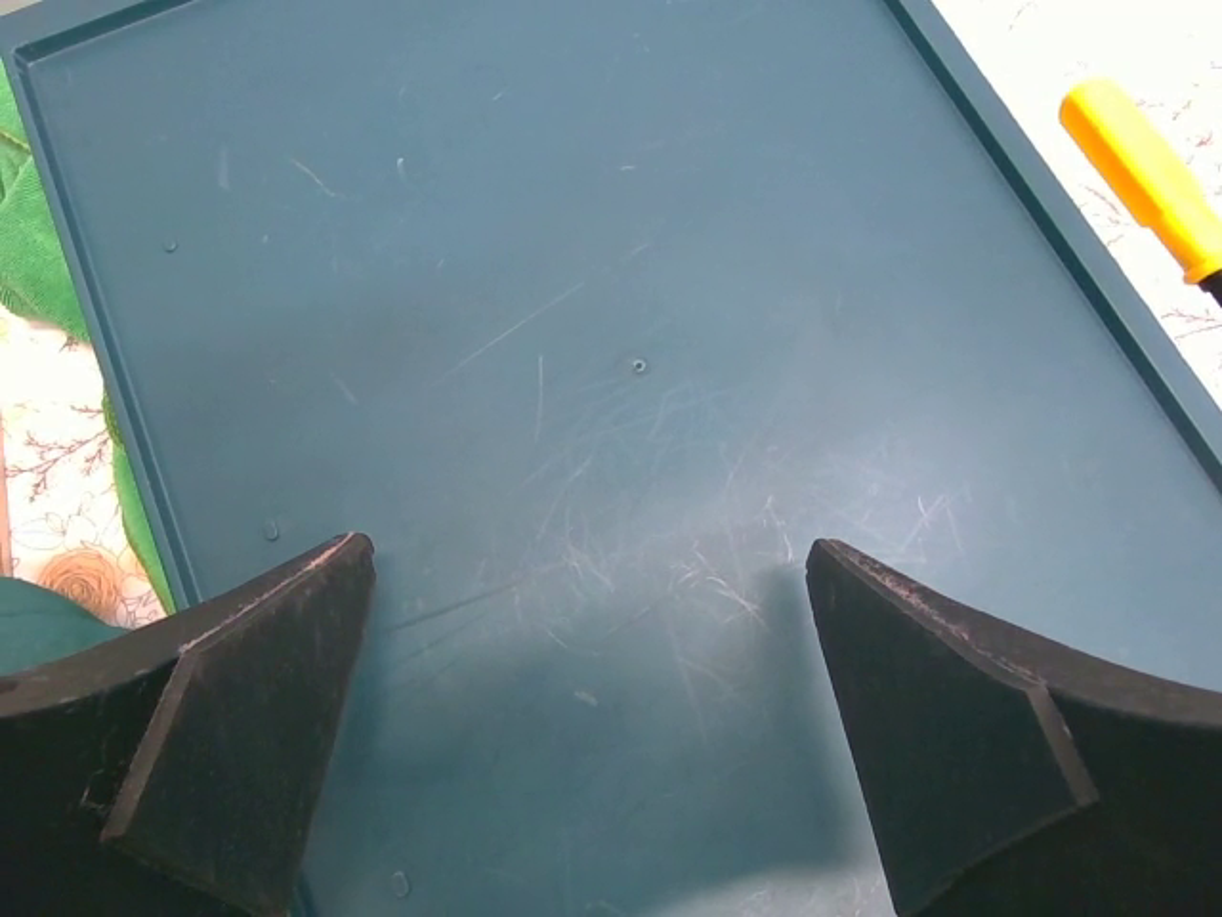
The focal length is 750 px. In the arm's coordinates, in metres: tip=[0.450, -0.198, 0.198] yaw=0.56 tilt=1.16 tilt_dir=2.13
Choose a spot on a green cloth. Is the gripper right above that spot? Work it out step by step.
Green cloth: pixel (35, 285)
Where the gripper would land: (589, 568)
Error right in the picture: about -0.246 m
Error up in the picture: about 0.142 m
Picture right, in the arm's axes = (cos(yaw), sin(yaw)) = (cos(0.56), sin(0.56)) = (0.847, 0.531)
Picture up, in the arm's axes = (-sin(yaw), cos(yaw)) = (-0.531, 0.847)
Move = error right * picture right + error up * picture up = -0.246 * (0.847, 0.531) + 0.142 * (-0.531, 0.847) = (-0.284, -0.010) m
New position = tip + move = (0.450, -0.198) + (-0.284, -0.010) = (0.166, -0.208) m
Distance to move = sqrt((-0.284)^2 + (-0.010)^2) = 0.284 m
Lined up (within 0.02 m)? 0.284 >= 0.02, so no
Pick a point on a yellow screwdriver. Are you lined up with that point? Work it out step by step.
Yellow screwdriver: pixel (1117, 138)
Where the gripper would land: (589, 568)
Error right in the picture: about 0.181 m
Error up in the picture: about 0.157 m
Picture right, in the arm's axes = (cos(yaw), sin(yaw)) = (cos(0.56), sin(0.56)) = (0.847, 0.531)
Picture up, in the arm's axes = (-sin(yaw), cos(yaw)) = (-0.531, 0.847)
Move = error right * picture right + error up * picture up = 0.181 * (0.847, 0.531) + 0.157 * (-0.531, 0.847) = (0.070, 0.229) m
New position = tip + move = (0.450, -0.198) + (0.070, 0.229) = (0.520, 0.031) m
Distance to move = sqrt(0.070^2 + 0.229^2) = 0.239 m
Lined up (within 0.02 m)? 0.239 >= 0.02, so no
